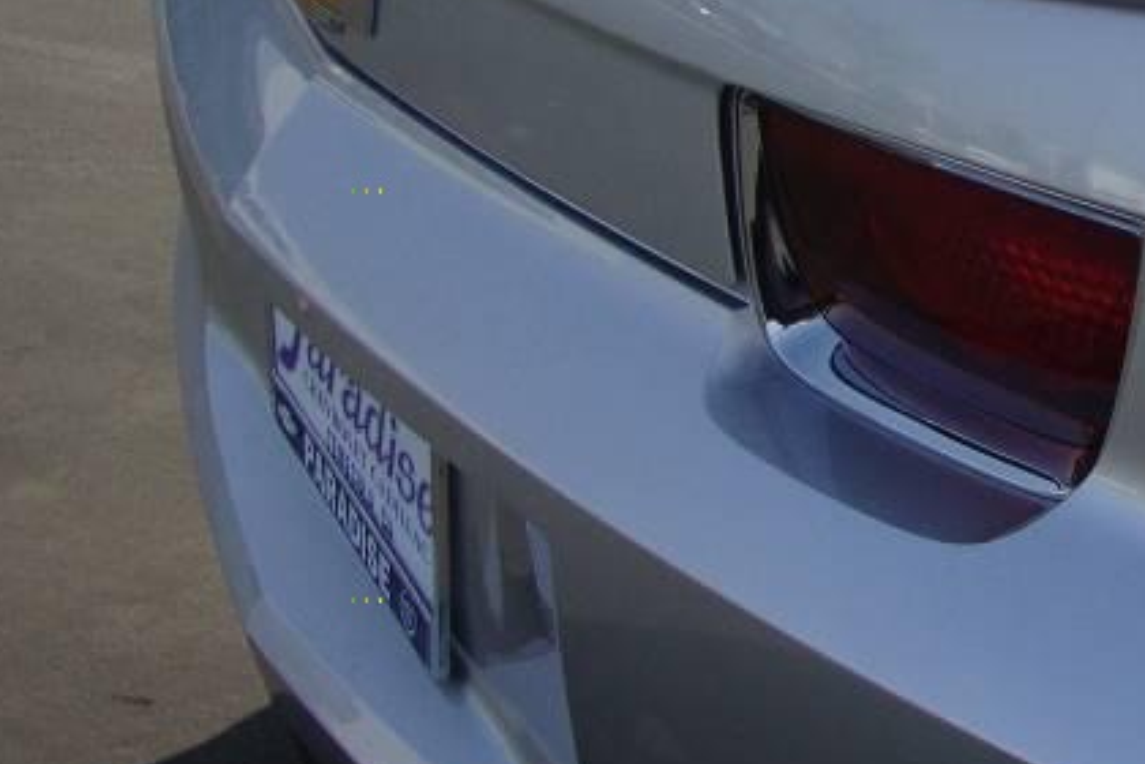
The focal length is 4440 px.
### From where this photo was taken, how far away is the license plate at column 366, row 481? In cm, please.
Somewhere near 262.3 cm.

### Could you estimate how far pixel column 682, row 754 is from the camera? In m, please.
I'd estimate 2.302 m.

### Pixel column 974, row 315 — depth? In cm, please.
Roughly 221.8 cm from the viewpoint.

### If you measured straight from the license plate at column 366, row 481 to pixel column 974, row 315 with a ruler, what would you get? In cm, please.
roughly 56.4 cm

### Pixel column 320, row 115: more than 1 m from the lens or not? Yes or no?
yes

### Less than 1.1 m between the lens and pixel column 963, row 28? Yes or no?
no

